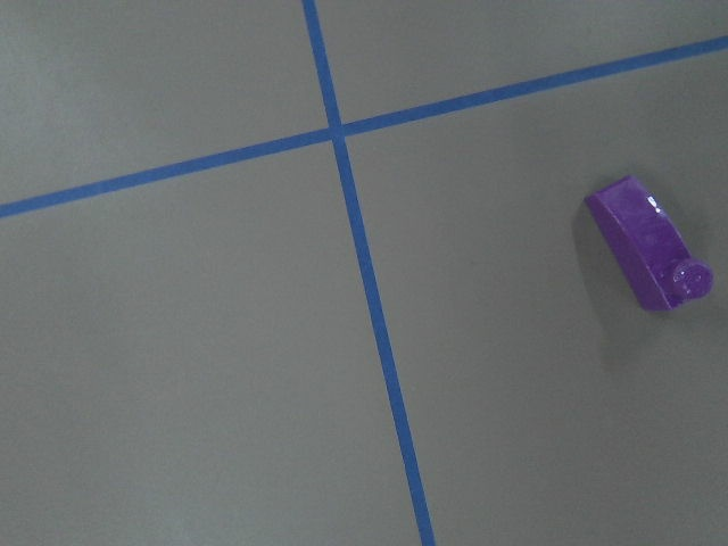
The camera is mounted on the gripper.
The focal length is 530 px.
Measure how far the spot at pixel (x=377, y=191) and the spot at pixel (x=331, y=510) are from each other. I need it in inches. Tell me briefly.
Straight-line distance, the spot at pixel (x=377, y=191) to the spot at pixel (x=331, y=510): 9.5 inches.

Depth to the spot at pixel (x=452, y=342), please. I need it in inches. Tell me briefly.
The spot at pixel (x=452, y=342) appears at a camera distance of 15.6 inches.

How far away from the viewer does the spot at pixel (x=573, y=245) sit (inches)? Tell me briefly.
The range from the camera to the spot at pixel (x=573, y=245) is 15.6 inches.

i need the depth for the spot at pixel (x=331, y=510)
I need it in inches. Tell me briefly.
Measured from the camera, the spot at pixel (x=331, y=510) is 15.5 inches away.

